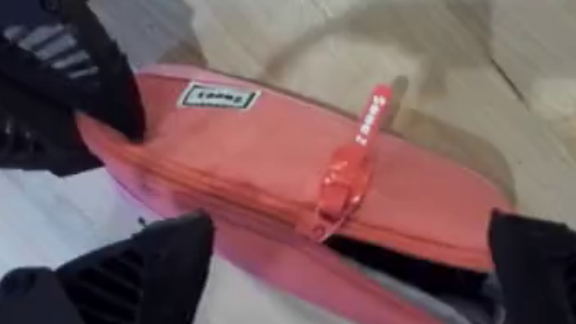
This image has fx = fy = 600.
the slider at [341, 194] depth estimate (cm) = 24.2
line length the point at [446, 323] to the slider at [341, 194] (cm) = 7.9
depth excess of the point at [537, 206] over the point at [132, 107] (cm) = 5.8
